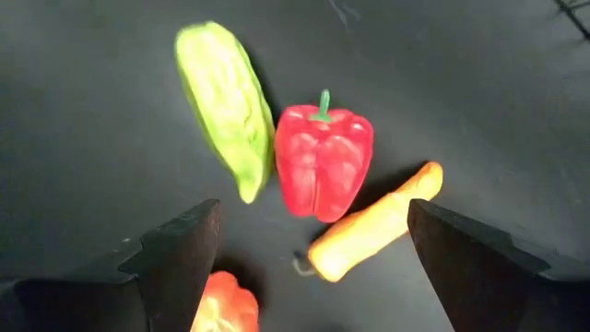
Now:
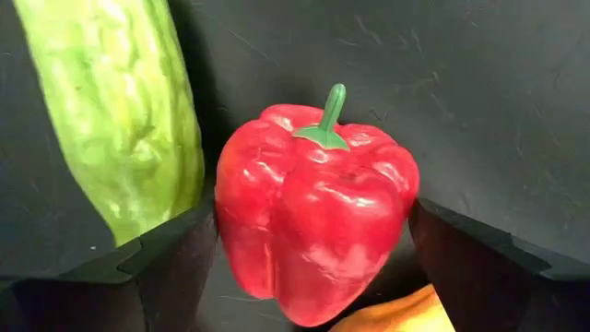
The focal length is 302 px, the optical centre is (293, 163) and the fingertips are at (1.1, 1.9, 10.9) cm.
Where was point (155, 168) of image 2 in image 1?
[255, 136]
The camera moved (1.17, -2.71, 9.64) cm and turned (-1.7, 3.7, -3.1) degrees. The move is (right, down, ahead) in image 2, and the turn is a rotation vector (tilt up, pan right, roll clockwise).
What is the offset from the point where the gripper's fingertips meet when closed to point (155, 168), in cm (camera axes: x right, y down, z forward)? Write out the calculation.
In image 1: (255, 136)
Lens distortion: small
Without the rotation = (255, 136) rotated by (1.7, -3.7, 3.1) degrees = (237, 124)
Parallax in x = 237 - 155 = 82 px
Pixels from centre = 237 - 293 = -56 px
Depth = (focal length * move right - pixels from centre * move ahead) / parallax = (302 * 1.17 - (-56) * 9.64) / 82 = (353.34 - (-539.84)) / 82 = 893.18 / 82 = 10.9 cm
Right of the camera = (x - centre x) * depth / focal length = (155 - 293) * 10.9 / 302 = -5.0 cm
Down from the camera = (y - centre y) * depth / focal length = (168 - 163) * 10.9 / 302 = 0.2 cm
From the fingertips = (right, down, depth) - fingertips = (-5.0, 0.2, 10.9) - (1.1, 1.9, 10.9) = (-6.1, -1.7, 0.0) cm
Between the fingers? no
